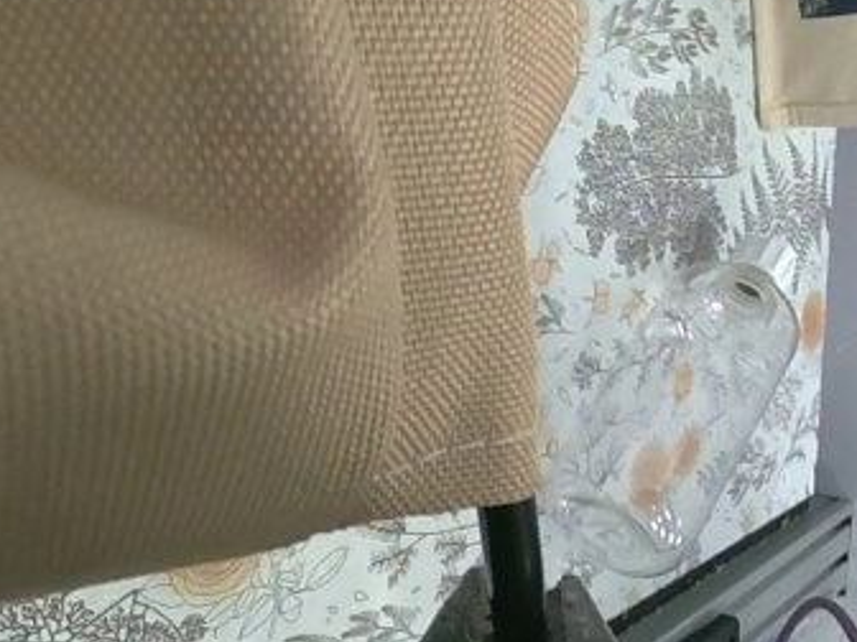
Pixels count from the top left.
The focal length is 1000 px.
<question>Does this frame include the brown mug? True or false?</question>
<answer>False.</answer>
<question>Find a thin black pole and give the pixel.</question>
<answer>[511, 546]</answer>
